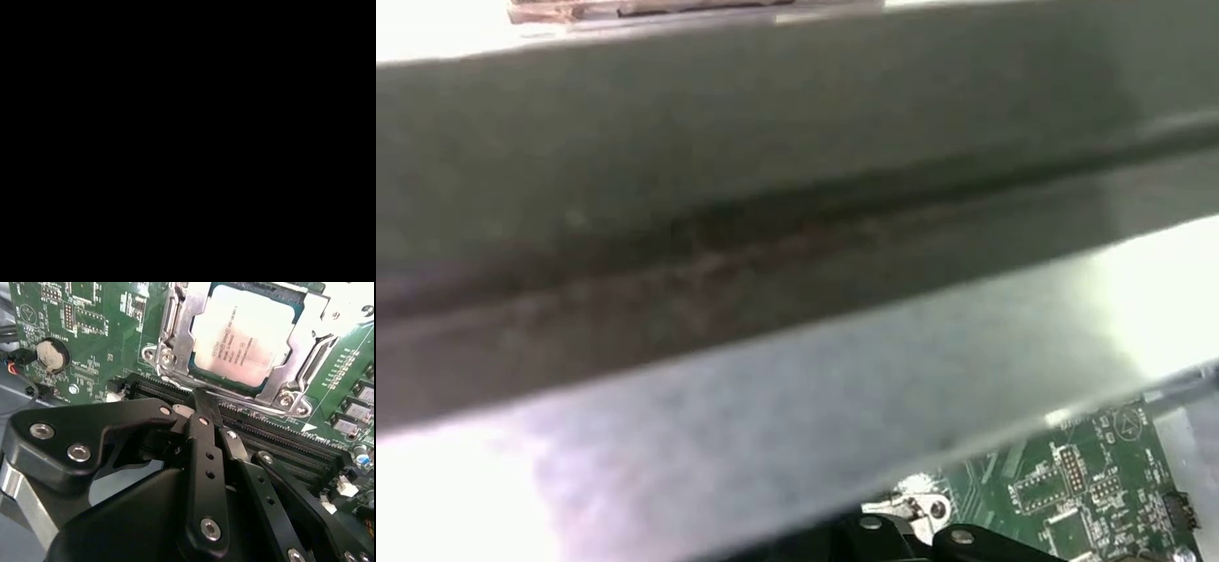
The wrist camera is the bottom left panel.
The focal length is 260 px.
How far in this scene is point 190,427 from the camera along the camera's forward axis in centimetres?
11.2

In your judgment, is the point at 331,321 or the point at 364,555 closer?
the point at 364,555

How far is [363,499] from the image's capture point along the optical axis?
172mm

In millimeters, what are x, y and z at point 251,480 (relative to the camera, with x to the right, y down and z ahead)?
(23, 21, 93)

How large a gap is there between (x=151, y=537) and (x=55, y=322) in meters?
0.153

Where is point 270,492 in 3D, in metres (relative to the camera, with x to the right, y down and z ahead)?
(0.030, 0.025, 0.091)

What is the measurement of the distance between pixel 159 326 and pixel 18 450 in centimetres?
10.2

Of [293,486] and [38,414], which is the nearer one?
[38,414]

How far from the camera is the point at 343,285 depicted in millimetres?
108

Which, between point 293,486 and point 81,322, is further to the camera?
point 81,322

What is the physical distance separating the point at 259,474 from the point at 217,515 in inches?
1.39

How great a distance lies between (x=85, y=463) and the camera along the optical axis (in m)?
0.069

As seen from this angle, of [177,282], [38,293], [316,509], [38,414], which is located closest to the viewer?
[38,414]

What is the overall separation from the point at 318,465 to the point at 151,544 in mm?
136

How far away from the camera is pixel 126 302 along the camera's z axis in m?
0.140

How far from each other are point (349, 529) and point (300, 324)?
143 mm

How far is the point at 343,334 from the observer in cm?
11.9

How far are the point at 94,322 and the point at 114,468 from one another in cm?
9.8

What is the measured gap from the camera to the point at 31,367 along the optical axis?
18.8 centimetres

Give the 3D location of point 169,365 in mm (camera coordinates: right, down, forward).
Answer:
(-10, -33, 148)

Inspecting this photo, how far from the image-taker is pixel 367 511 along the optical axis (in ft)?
0.574

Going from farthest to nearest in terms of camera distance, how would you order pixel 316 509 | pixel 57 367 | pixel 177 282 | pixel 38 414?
pixel 57 367
pixel 177 282
pixel 316 509
pixel 38 414

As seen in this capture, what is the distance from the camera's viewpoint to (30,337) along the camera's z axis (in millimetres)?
172
